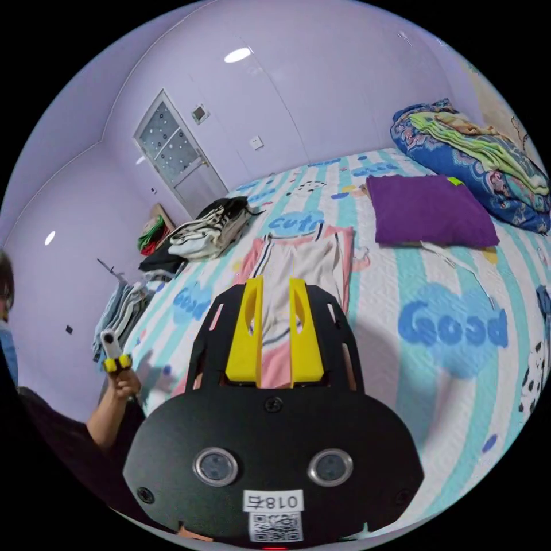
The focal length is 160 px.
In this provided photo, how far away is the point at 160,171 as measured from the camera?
1.281m

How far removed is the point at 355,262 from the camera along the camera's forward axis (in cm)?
27.7

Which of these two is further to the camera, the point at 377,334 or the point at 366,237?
the point at 366,237

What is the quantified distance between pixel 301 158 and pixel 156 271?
1.082 m

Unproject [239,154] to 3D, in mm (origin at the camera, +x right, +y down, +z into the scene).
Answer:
(-288, -962, 992)

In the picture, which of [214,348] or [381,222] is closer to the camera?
[214,348]

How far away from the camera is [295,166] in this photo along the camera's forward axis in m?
0.961

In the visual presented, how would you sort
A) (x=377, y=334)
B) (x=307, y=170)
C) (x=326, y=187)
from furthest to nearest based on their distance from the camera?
(x=307, y=170)
(x=326, y=187)
(x=377, y=334)

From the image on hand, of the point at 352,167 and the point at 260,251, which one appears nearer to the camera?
the point at 260,251

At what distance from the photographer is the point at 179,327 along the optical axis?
374mm

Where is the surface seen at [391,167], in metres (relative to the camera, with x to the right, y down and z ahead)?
(0.489, -0.484, 0.485)

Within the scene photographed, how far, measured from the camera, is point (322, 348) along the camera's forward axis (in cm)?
6.9

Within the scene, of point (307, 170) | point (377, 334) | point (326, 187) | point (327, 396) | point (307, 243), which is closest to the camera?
point (327, 396)

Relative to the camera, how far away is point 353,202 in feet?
1.345

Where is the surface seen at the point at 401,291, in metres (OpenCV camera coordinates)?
(0.192, 0.016, 0.208)

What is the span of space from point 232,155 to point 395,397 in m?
1.501

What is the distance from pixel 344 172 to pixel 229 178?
998 mm

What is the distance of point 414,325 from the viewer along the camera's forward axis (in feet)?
0.555

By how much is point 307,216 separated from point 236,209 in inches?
10.00

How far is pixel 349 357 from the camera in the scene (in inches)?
2.67

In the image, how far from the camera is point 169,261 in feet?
1.918

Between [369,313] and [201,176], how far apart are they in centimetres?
168.1

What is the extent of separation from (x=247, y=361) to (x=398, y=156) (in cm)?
101.3
